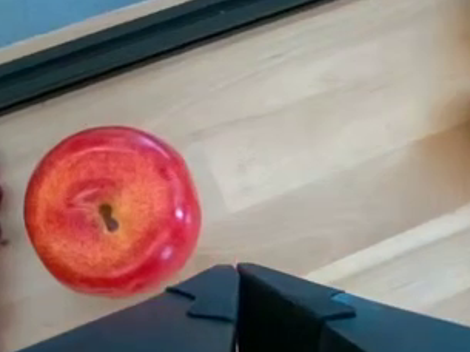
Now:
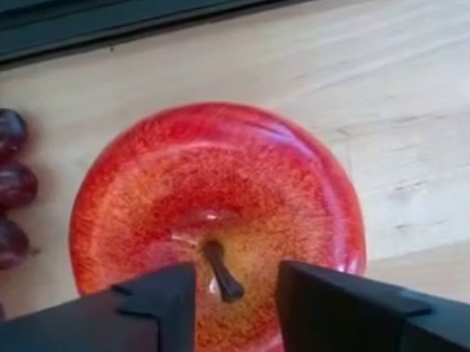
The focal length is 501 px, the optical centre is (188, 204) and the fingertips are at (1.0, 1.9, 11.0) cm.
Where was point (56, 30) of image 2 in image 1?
[2, 95]
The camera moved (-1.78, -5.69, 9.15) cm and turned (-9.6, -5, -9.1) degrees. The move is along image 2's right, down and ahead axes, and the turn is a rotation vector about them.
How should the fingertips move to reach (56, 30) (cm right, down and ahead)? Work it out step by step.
Match in image 1: (2, 95)
Lens distortion: small
Without the rotation = (2, 95) rotated by (9.6, 5, 9.1) degrees = (68, -19)
Shift in y = -19 - 30 = -49 px
Pixels from centre = -19 - 204 = -223 px
Depth = (focal length × move down - pixels from centre × move ahead) / shift = (501 × (-5.69) - (-223) × 9.15) / (-49) = (-2850.69 - (-2040.45)) / (-49) = -810.24 / (-49) = 16.5 cm
Right of the camera = (x - centre x) × depth / focal length = (56 - 188) × 16.5 / 501 = -4.3 cm
Down from the camera = (y - centre y) × depth / focal length = (30 - 204) × 16.5 / 501 = -5.7 cm
From the fingertips = (right, down, depth) - fingertips = (-4.3, -5.7, 16.5) - (1.0, 1.9, 11.0) = (-5.3, -7.6, 5.5) cm
Would closing now pinch that exact spot? no
